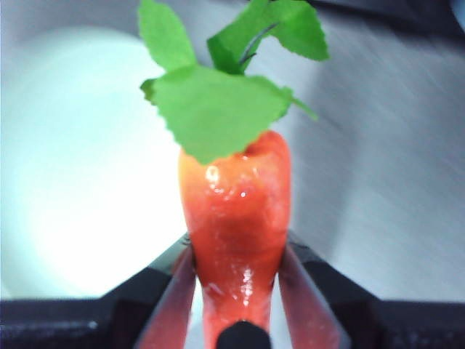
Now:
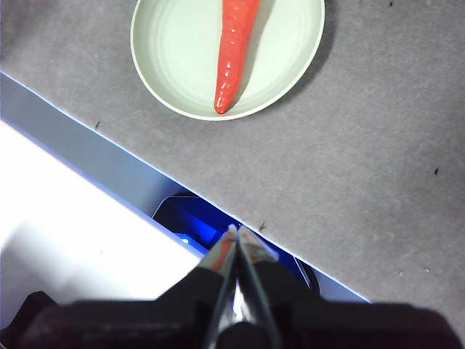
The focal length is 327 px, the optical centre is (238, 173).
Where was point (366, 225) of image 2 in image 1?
out of view
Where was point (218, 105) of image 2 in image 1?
hidden
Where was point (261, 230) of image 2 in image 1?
out of view
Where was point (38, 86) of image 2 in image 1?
out of view
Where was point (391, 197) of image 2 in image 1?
out of view
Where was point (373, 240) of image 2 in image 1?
out of view
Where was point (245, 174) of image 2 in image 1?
out of view
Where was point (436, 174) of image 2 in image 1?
out of view
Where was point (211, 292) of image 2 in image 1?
on the gripper
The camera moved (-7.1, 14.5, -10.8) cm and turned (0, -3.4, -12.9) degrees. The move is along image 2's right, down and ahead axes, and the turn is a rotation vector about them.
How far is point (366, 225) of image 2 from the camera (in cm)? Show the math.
In image 1: out of view, so can't triangulate
Estimated depth ≈ 30.1 cm
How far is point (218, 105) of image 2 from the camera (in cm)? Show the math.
In image 1: hidden, so can't triangulate
Estimated depth ≈ 32.6 cm
